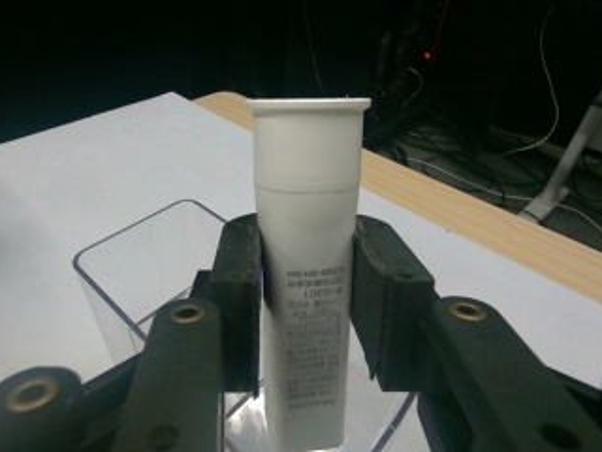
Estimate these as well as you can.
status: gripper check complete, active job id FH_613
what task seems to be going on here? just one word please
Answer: grasping
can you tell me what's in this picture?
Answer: a dark gripper is holding a white tube with printed text above a clear plastic container on a white table.
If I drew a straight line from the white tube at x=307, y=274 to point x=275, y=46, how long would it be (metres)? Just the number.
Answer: 1.50
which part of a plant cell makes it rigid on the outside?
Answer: the cell wall
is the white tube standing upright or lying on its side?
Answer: it's being held upright.
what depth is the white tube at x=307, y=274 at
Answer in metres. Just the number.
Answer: 0.09
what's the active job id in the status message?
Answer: FH_613
